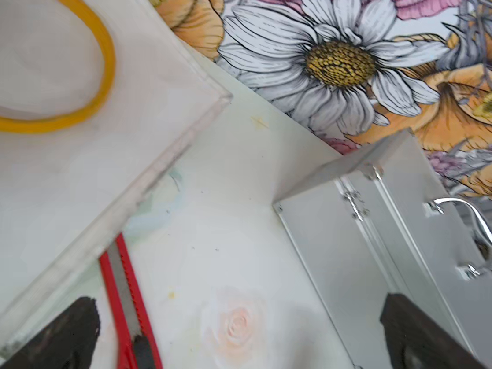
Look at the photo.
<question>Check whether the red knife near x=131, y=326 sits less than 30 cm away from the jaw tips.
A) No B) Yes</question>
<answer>B</answer>
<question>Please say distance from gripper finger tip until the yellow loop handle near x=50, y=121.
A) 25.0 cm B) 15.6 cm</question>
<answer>A</answer>
